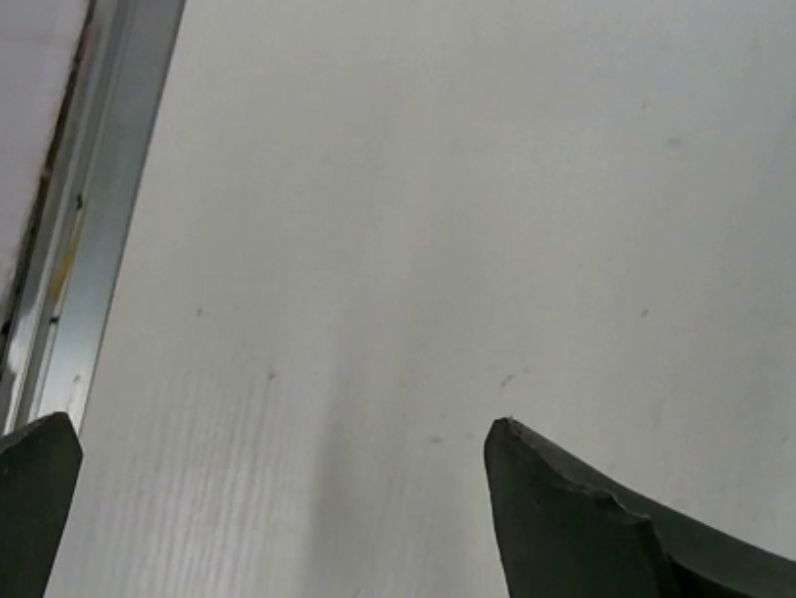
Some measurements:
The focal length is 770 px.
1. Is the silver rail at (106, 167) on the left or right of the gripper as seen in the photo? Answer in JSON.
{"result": "left"}
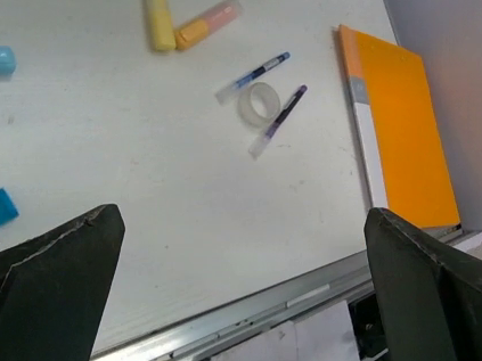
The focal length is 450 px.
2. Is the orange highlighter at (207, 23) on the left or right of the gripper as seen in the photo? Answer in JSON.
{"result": "left"}
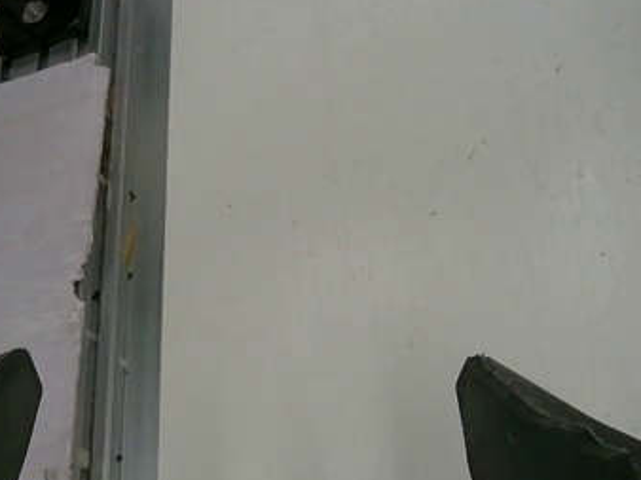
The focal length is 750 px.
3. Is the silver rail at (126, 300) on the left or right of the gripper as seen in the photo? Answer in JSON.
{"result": "left"}
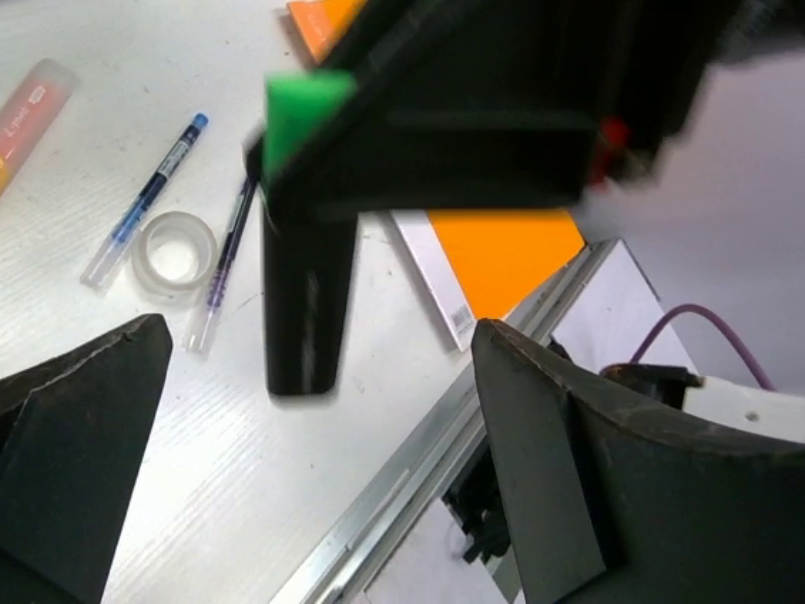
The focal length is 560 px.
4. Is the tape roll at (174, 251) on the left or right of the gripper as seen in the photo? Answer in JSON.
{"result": "left"}
